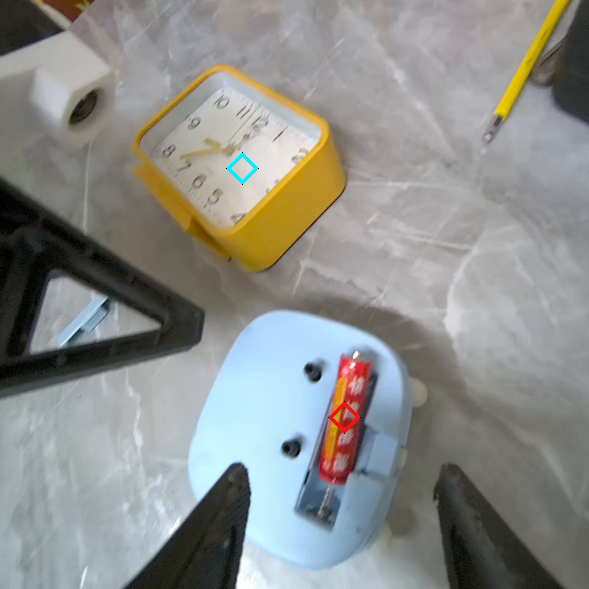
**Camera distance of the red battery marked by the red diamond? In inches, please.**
5.1 inches or so.

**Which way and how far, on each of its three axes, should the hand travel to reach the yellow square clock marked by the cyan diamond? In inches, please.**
Go 2.7 inches to the left, 2.3 inches up and 6.9 inches forward.

